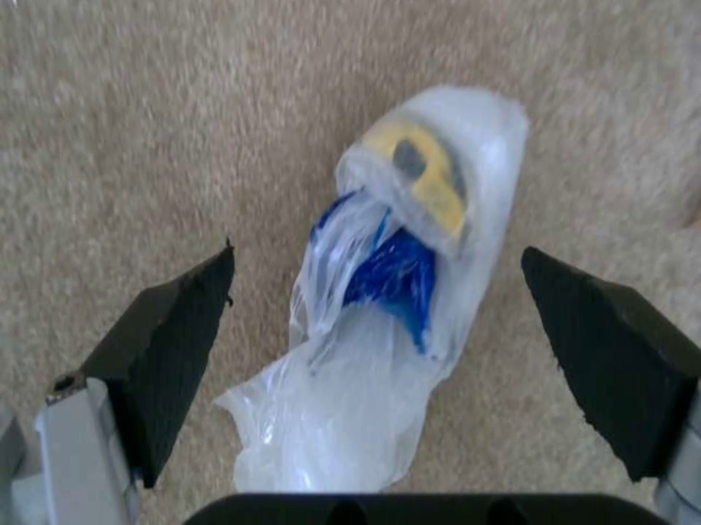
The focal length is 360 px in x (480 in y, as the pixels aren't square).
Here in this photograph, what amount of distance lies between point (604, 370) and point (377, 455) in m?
0.092

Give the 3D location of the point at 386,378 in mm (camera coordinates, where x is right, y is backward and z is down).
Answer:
(15, -153, 38)

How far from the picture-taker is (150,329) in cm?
8.0

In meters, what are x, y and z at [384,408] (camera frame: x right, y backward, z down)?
(0.014, -0.152, 0.047)

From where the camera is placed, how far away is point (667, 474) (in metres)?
0.074

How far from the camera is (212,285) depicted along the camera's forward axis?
11.0cm

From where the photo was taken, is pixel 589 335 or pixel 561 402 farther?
pixel 561 402

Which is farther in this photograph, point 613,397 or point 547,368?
point 547,368

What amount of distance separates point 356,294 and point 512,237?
0.270 feet

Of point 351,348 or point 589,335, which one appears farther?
point 351,348

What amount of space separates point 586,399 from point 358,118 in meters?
0.126

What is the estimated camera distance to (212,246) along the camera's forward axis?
168 millimetres

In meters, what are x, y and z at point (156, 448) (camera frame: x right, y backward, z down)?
(-0.043, -0.077, 0.031)

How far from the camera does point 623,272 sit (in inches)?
6.82

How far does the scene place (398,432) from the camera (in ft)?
0.508

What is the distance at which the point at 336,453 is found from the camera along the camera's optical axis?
0.483 feet

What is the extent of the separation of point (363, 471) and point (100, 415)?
109 mm

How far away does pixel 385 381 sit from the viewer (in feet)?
0.502

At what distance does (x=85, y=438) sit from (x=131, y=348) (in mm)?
16

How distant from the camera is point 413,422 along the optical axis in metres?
0.158

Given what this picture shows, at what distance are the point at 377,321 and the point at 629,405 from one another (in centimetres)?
8.8
